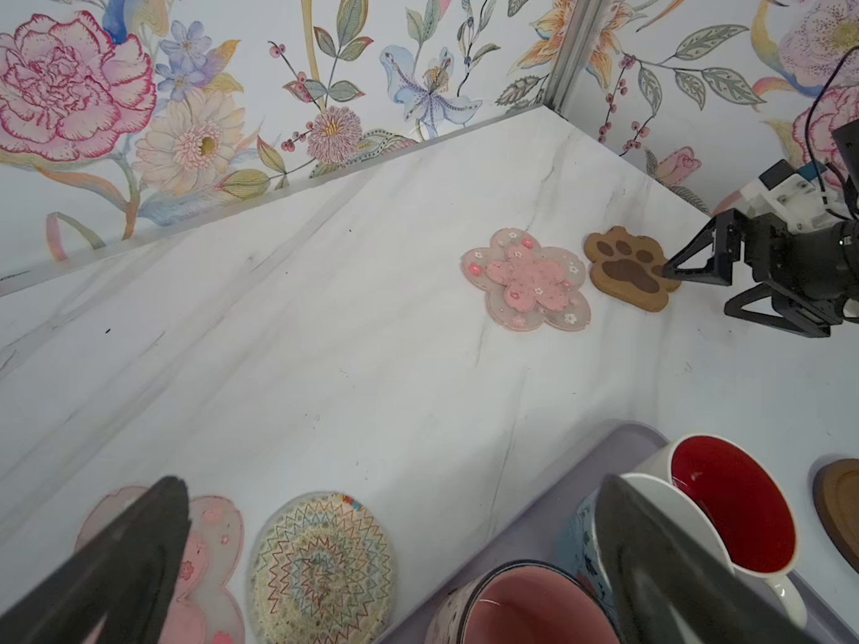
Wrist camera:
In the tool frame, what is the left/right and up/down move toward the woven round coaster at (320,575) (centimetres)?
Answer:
left: 5.0, down: 24.2
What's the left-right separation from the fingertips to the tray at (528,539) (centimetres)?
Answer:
right: 11.0
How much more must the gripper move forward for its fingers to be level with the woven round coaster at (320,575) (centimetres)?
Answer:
11.9
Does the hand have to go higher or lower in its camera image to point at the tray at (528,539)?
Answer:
down
